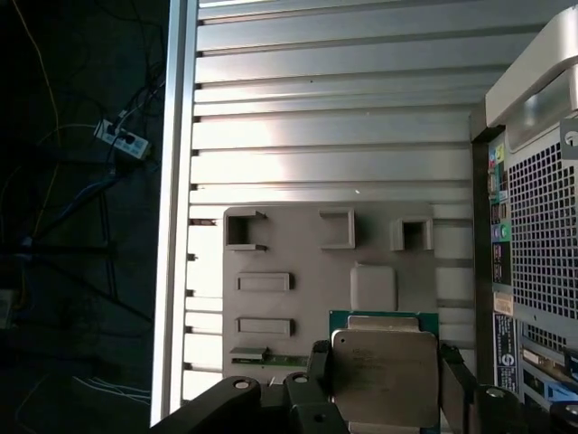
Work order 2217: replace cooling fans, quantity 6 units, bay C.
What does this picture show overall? A gripper is at a chip with a metal lid above a grey plate on a grooved metal table, with perforated equipment to the right and a dark floor with cables to the left.
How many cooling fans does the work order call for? 6 units
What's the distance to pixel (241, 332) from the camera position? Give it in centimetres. 35.7 cm
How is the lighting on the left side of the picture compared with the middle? Much darker on the left
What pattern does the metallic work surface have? It has long parallel grooves running across it.
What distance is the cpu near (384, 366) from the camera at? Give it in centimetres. 14.7 cm
